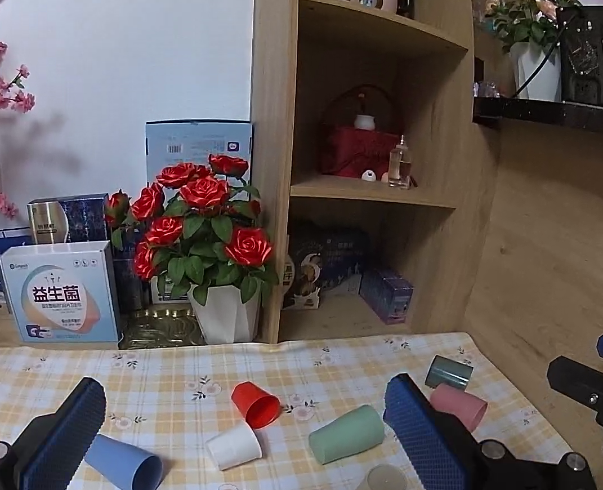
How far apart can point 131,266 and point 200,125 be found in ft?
1.31

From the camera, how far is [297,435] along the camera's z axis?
0.51m

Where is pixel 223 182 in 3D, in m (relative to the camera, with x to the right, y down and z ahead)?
(-0.126, -0.104, 0.557)

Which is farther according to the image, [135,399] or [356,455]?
[135,399]

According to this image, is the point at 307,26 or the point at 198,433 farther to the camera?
the point at 307,26

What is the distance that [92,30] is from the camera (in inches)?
27.57

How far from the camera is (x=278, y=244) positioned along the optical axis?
0.66 metres

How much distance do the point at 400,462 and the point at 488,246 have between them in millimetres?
578

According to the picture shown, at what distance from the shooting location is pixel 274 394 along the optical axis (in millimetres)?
600

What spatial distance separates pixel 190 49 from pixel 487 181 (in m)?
0.84

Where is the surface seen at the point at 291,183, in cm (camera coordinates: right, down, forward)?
(-1.7, -11.8, 66.3)

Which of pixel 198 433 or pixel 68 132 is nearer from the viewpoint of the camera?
pixel 198 433

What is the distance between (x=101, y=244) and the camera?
0.67 meters

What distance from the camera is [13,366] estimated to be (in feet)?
1.67

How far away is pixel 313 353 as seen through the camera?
730 mm

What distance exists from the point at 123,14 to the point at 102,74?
0.621 feet

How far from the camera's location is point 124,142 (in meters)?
0.84
